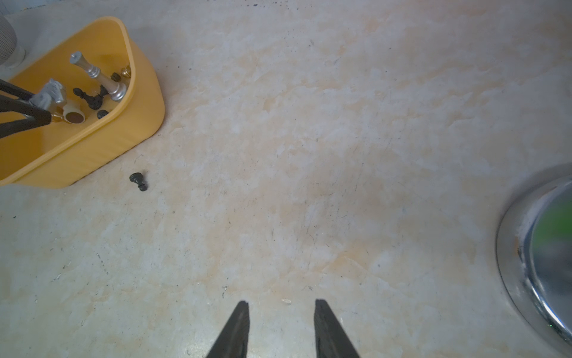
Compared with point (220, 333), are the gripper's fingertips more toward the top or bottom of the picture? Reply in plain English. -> The gripper's fingertips are nearer the top of the picture than point (220, 333).
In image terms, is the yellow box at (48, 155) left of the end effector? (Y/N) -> Y
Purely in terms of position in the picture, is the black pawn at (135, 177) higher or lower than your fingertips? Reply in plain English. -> In the picture, the black pawn at (135, 177) appears higher than the fingertips.
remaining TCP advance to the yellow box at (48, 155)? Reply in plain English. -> Something like 0.164 meters.
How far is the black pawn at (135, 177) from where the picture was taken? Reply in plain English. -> The camera is 0.270 meters from the black pawn at (135, 177).
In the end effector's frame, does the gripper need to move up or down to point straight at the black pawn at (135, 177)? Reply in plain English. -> In the end effector's frame, pointing straight at the black pawn at (135, 177) requires the gripper to move down.
